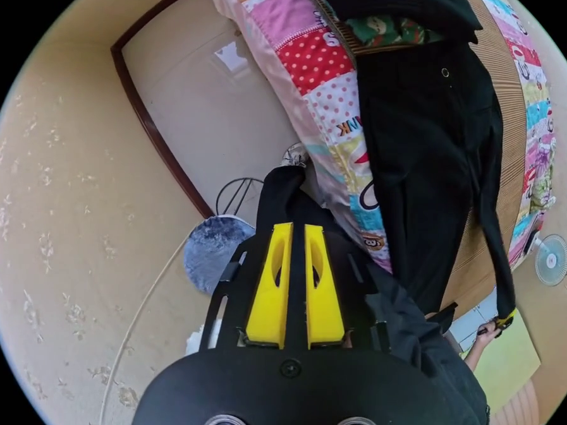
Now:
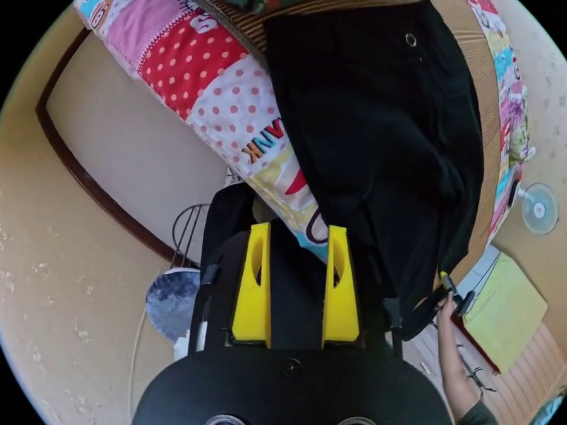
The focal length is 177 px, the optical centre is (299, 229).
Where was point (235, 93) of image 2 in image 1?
[343, 90]
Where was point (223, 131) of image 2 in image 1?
[328, 110]
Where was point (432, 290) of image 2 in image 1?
[440, 306]
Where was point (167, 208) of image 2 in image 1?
[221, 174]
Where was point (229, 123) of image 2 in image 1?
[335, 107]
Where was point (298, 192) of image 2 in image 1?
[364, 163]
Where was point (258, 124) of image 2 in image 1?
[352, 113]
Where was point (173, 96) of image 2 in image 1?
[301, 77]
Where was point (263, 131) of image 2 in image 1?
[354, 118]
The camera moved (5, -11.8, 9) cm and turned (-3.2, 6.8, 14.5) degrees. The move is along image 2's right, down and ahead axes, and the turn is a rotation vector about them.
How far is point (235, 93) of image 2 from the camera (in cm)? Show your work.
Match in image 1: (343, 90)
Lens distortion: too large to triangulate
Depth by eye ≈ 14.6 cm
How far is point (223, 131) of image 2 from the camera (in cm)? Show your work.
Match in image 1: (328, 110)
Lens distortion: too large to triangulate
Depth by eye ≈ 17.2 cm
